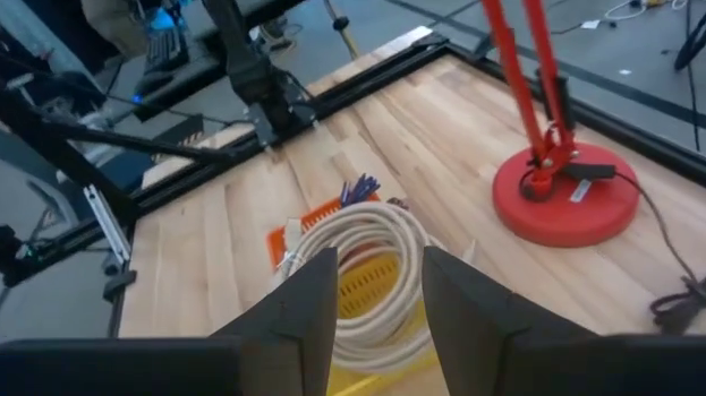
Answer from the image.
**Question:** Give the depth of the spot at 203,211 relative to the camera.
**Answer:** 67.2 cm.

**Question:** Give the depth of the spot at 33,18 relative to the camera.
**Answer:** 368.0 cm.

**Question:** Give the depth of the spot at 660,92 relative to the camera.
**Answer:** 164.8 cm.

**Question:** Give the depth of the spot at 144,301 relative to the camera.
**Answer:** 55.8 cm.

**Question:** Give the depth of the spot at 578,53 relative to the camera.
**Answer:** 205.4 cm.

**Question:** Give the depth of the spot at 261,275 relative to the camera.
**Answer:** 51.3 cm.

